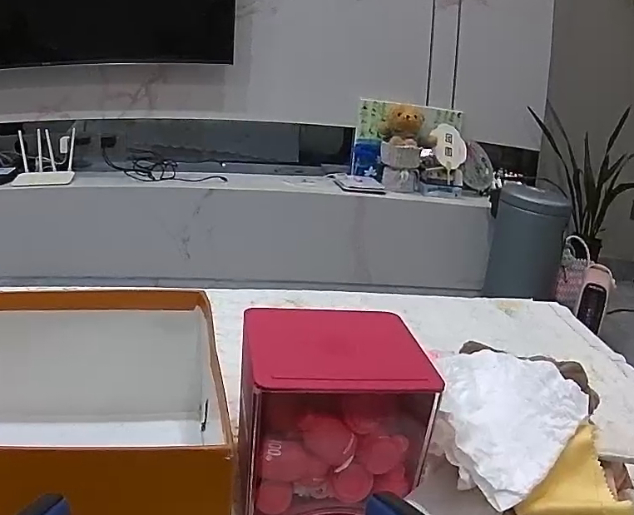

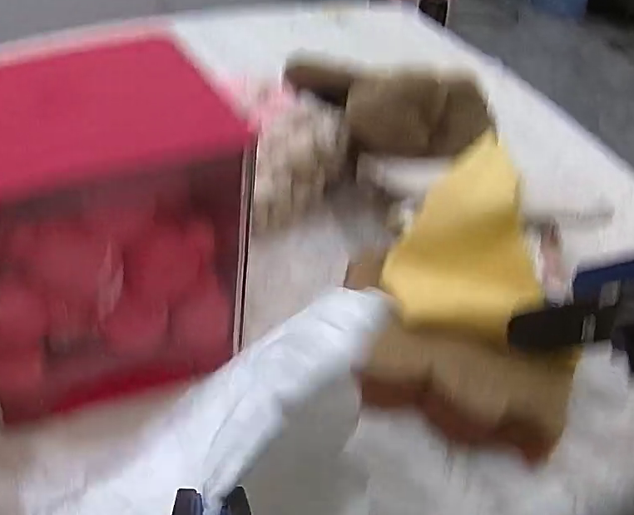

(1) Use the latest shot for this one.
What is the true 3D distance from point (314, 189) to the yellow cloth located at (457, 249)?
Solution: roughly 0.11 metres
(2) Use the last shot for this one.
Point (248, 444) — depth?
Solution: 0.13 metres or so.
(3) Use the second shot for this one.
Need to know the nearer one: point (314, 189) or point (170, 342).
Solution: Point (170, 342) is closer.
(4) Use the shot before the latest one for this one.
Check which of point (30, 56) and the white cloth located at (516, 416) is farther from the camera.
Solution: Point (30, 56), I'd say.
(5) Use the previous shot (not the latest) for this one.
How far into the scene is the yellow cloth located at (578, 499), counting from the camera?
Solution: 0.38 metres.
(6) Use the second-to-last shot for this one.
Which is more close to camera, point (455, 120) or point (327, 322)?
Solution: I'd say point (327, 322).
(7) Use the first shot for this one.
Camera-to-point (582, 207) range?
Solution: Maybe 2.32 metres.
